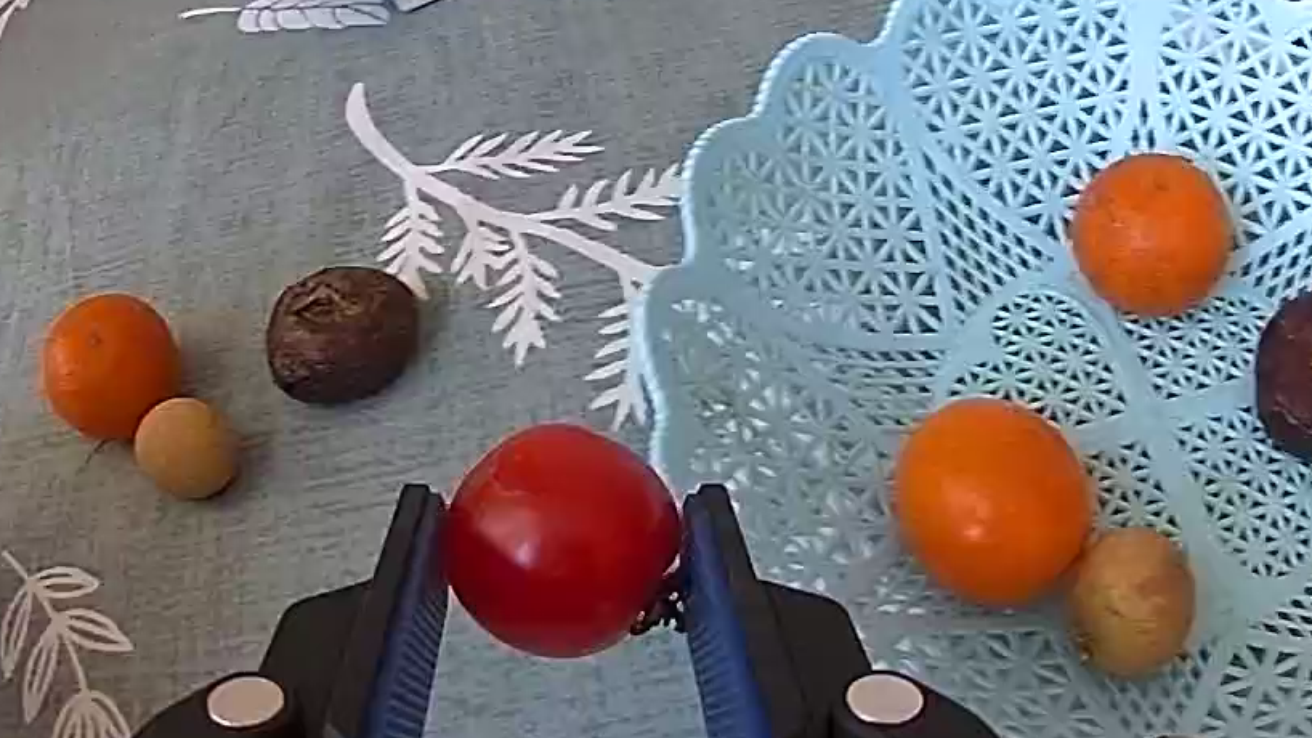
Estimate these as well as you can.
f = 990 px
(1) Which thirds line could the light blue lattice basket @ (889, 119) reach without crossing the centre of the frame: left or right?
[A] left [B] right
Solution: [B] right
(2) Does the left side of the frame lie nearer to the dark brown fruit @ (344, 336) than the right side does?
[A] no [B] yes
Solution: [B] yes
(3) Imagine a barrier running down the right edge of the frame. Which would be nearer to it sideways, the small tan fruit @ (1133, 600) or the red tomato @ (563, 560)?
[A] the red tomato [B] the small tan fruit
Solution: [B] the small tan fruit
(4) Would moving the small tan fruit @ (1133, 600) a bit to the left, as the camera sees it, bring it sideways closer to the dark brown fruit @ (344, 336)?
[A] no [B] yes
Solution: [B] yes
(5) Moving straight at a fixed speed, which of the small tan fruit @ (1133, 600) or the dark brown fruit @ (344, 336) would take the camera more seconds to touch?
[A] the small tan fruit [B] the dark brown fruit
Solution: [B] the dark brown fruit
(6) If the red tomato @ (563, 560) and the dark brown fruit @ (344, 336) were slid sideways until both sat on one line of sight from the camera, which would be hidden behind the other, the red tomato @ (563, 560) or the dark brown fruit @ (344, 336)?
[A] the red tomato [B] the dark brown fruit
Solution: [B] the dark brown fruit
